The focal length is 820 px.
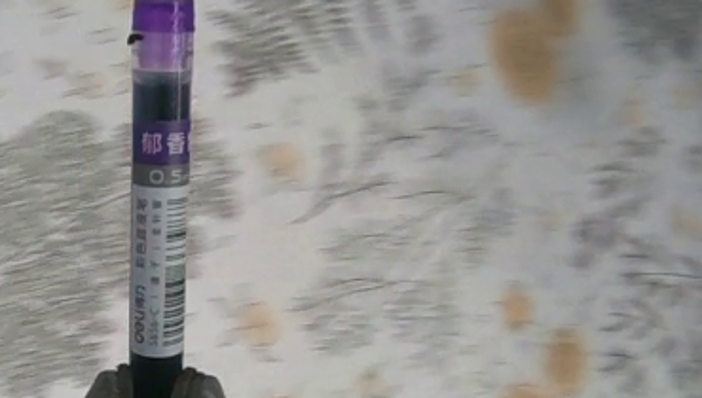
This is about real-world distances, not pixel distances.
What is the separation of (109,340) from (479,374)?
0.17 meters

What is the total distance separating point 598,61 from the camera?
448mm

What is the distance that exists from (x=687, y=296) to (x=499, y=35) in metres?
0.17

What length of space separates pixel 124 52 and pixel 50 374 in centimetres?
11.3

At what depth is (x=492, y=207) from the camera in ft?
1.24

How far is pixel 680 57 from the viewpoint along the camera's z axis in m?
0.49

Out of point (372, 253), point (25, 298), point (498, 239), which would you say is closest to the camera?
point (25, 298)

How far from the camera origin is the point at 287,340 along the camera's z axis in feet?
0.97

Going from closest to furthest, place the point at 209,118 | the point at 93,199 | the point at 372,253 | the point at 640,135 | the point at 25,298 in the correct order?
1. the point at 25,298
2. the point at 93,199
3. the point at 209,118
4. the point at 372,253
5. the point at 640,135

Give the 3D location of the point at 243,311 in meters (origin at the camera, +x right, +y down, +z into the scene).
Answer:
(-0.039, 0.040, 0.287)

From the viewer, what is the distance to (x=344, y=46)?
0.34 meters

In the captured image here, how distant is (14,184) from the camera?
0.24 metres

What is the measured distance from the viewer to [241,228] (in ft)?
0.96

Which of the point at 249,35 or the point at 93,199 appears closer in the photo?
the point at 93,199

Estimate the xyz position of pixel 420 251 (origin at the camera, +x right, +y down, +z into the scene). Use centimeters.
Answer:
(2.6, 2.2, 34.7)

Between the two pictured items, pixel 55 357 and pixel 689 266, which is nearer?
pixel 55 357

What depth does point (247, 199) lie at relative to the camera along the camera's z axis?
29.8 cm

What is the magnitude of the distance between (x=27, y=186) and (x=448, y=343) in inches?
7.29

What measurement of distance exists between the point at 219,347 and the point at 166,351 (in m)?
0.15

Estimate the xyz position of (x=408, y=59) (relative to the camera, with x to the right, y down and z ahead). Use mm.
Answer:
(21, -57, 364)

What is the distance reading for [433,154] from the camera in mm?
362

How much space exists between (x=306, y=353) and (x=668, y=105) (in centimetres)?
27.2

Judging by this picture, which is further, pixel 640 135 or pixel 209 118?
pixel 640 135
